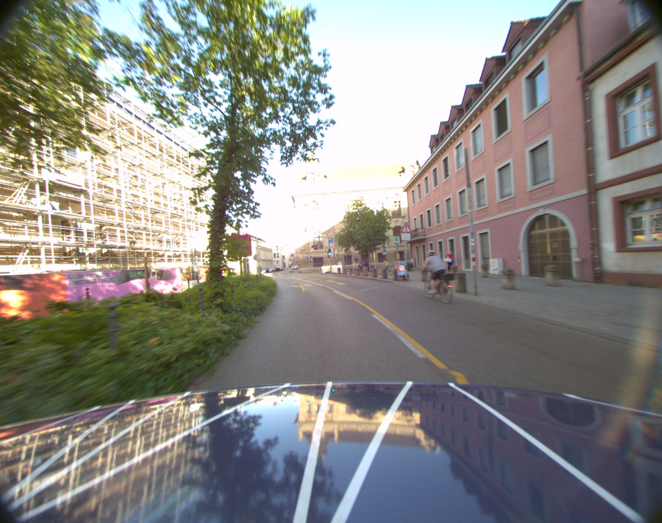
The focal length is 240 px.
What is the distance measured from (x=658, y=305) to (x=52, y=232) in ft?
102

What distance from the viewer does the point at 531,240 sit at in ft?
40.8

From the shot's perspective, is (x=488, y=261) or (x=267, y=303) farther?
(x=488, y=261)

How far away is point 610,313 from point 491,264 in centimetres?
978

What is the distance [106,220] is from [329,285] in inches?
720

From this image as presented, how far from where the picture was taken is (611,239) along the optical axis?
859 cm

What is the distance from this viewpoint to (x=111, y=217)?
2152 cm

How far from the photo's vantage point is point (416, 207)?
29992 millimetres

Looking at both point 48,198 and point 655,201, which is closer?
point 655,201

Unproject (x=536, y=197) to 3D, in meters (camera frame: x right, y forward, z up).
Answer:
(10.11, 11.70, 3.15)

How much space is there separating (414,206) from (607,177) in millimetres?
22352

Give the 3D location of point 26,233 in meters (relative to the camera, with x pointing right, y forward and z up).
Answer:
(-20.44, 15.78, 1.87)

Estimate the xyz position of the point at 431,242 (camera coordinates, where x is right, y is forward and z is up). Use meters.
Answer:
(10.89, 25.83, 2.04)

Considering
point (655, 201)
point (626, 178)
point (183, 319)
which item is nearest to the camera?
point (183, 319)

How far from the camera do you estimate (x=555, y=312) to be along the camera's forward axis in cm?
632

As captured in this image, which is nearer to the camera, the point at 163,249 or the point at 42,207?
the point at 42,207

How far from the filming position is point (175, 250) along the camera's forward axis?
2614 centimetres

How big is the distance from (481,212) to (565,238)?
6.15 m

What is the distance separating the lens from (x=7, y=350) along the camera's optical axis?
12.4 feet

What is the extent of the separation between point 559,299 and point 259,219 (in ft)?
32.4

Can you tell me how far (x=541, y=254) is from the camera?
1189 cm

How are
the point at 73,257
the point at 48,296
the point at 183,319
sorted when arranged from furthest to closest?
the point at 73,257
the point at 48,296
the point at 183,319

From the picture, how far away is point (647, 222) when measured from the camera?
7.67 meters
